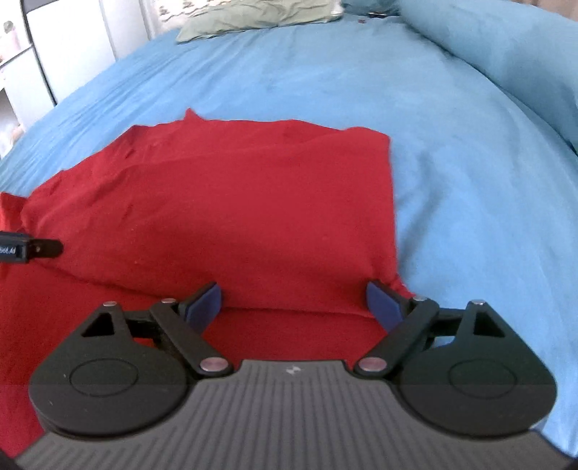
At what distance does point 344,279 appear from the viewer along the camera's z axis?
0.474 feet

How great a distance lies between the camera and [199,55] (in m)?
0.621

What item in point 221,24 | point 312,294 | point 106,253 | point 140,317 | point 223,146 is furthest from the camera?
point 221,24

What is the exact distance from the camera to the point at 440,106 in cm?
30.7

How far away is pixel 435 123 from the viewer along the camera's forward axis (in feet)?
0.911

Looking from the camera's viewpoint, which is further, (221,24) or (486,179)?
(221,24)

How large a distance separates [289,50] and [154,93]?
324 millimetres

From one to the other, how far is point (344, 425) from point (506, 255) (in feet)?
0.628

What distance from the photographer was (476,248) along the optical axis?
0.164 m

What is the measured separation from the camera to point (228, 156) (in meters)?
0.205

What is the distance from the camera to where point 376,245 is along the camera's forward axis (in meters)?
0.159

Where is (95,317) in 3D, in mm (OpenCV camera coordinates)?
(-68, 30, 70)

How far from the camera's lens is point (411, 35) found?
0.576m

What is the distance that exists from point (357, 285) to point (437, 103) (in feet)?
1.038

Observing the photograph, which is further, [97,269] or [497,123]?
[497,123]

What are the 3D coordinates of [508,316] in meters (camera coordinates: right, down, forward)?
(0.140, 0.057, 0.128)

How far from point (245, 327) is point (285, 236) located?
0.185 feet

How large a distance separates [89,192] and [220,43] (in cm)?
72.9

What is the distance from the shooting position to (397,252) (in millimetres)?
169

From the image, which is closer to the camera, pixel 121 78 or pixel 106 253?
pixel 106 253

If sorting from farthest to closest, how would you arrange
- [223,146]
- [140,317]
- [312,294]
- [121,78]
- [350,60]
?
[121,78], [350,60], [223,146], [312,294], [140,317]

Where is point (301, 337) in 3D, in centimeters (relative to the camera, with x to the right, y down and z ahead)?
(0.3, 5.9, 13.7)

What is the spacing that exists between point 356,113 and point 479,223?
0.196 m
